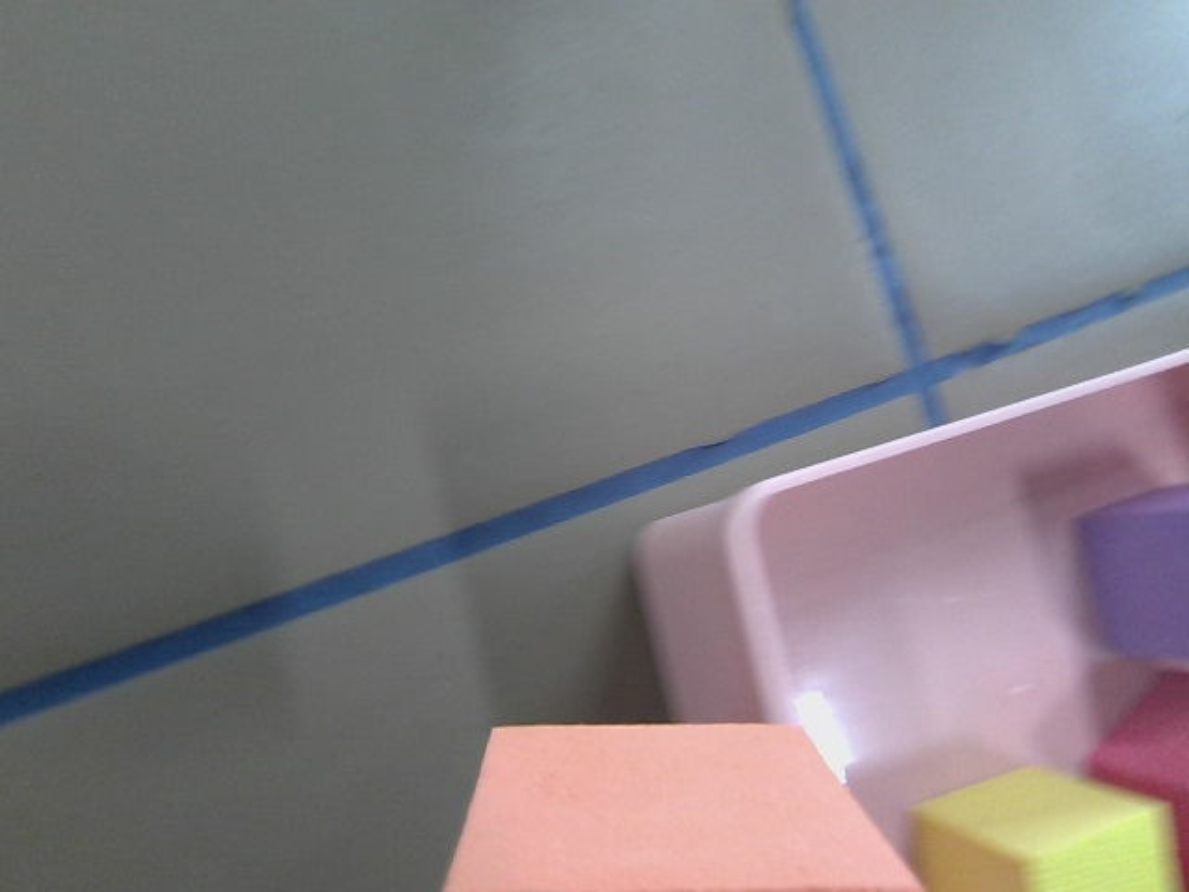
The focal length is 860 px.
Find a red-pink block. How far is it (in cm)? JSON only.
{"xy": [1141, 757], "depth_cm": 31.8}
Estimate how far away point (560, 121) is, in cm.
31.3
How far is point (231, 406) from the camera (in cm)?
27.2
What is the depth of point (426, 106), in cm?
30.1
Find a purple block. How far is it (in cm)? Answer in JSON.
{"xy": [1137, 537], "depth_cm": 32.8}
